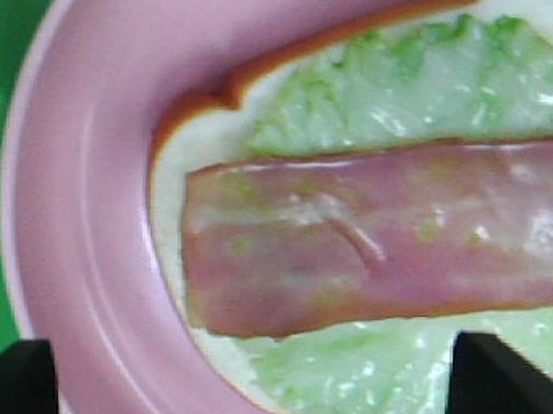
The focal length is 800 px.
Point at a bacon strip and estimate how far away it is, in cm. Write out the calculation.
Position in the image: (443, 227)
Opposite edges: (440, 141), (457, 311)
Apparent span = √((457 - 440)² + (311 - 141)²) = 171 px
Real span ≈ 4.4 cm
Distance from the camera = focal length × real span / apparent span = 800 × 4.4 / 171 = 20.6 cm
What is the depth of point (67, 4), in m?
0.180
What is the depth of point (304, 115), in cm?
19.1
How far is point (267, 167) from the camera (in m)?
0.192
